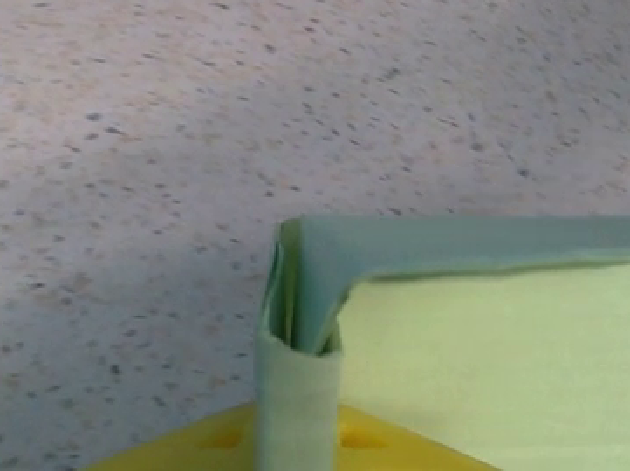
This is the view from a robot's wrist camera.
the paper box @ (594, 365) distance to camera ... 11.3 cm.
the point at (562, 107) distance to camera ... 25.0 cm.
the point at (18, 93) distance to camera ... 22.6 cm.
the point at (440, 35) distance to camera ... 27.0 cm.
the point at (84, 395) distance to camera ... 16.6 cm.
